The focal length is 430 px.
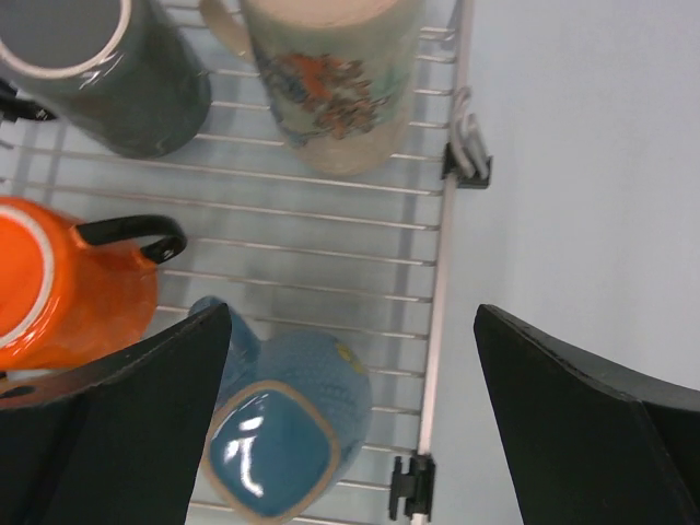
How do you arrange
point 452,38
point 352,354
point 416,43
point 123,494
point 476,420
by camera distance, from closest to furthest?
point 123,494, point 416,43, point 352,354, point 476,420, point 452,38

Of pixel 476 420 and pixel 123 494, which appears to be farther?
pixel 476 420

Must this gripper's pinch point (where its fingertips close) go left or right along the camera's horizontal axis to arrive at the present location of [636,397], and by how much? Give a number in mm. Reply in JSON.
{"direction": "right", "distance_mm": 47}

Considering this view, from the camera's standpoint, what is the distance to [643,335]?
0.308 m

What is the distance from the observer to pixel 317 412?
0.165 meters

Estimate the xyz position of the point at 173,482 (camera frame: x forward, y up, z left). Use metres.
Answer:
(0.106, -0.054, 0.045)

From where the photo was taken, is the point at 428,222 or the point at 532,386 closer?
the point at 532,386

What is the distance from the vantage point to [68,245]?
197 mm

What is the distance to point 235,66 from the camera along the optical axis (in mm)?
332

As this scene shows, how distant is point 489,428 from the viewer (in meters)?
0.302

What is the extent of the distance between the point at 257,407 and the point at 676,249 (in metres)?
0.323

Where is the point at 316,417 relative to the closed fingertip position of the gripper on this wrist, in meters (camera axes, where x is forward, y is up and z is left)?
(0.014, -0.042, 0.013)

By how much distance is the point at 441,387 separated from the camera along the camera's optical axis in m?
0.305

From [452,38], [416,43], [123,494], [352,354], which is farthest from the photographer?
[452,38]

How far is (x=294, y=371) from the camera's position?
188 millimetres

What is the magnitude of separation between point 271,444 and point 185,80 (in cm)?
21.0

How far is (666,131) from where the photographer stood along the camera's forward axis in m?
0.326

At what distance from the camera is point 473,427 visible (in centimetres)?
30.3

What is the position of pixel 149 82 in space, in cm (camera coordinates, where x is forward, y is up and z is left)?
(22.4, 9.7, 10.9)

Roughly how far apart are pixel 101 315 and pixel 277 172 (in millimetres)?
159

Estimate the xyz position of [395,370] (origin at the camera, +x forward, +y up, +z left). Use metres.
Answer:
(0.304, -0.075, -0.029)

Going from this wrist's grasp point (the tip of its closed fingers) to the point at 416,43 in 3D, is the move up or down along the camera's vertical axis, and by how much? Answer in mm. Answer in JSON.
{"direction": "up", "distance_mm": 114}

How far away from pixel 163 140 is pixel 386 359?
0.209 meters

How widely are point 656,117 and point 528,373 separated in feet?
1.075

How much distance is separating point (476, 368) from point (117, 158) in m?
0.310

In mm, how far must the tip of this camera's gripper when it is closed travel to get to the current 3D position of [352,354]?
92

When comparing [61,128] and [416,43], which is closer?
[416,43]
